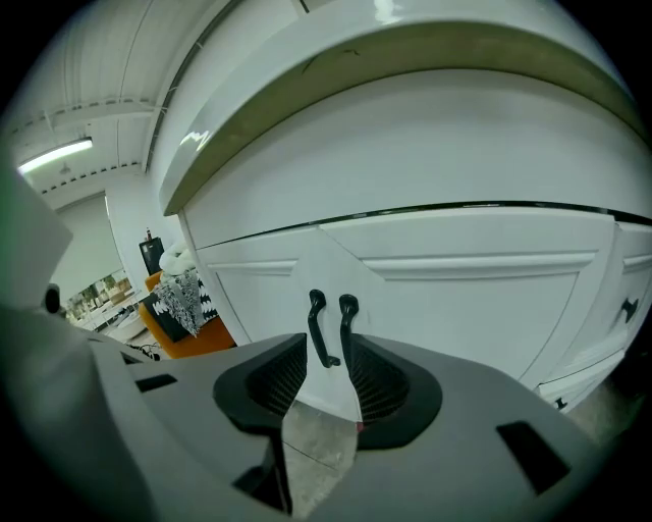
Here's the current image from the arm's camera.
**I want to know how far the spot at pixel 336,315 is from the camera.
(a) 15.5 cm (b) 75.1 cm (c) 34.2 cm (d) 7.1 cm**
a

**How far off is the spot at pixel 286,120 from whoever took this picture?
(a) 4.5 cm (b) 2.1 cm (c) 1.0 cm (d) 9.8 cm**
d

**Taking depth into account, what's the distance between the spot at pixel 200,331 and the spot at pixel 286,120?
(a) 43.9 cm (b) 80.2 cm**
b

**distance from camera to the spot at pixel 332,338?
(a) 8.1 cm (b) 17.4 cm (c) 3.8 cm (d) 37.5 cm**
b

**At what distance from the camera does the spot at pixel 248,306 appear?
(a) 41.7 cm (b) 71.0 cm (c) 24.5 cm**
c

